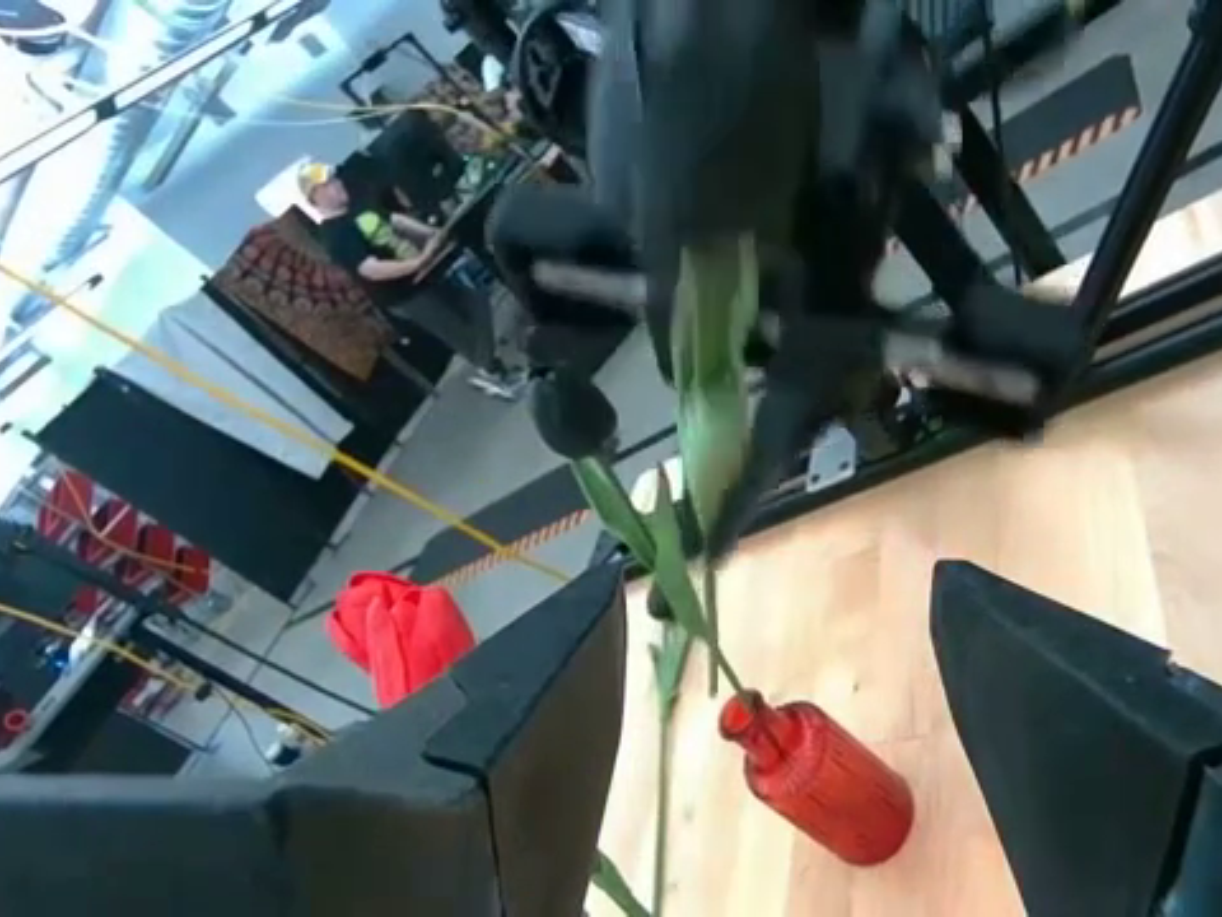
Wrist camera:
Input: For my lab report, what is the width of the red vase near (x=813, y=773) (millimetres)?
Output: 54 millimetres
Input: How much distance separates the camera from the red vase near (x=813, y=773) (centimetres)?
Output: 43.0 centimetres
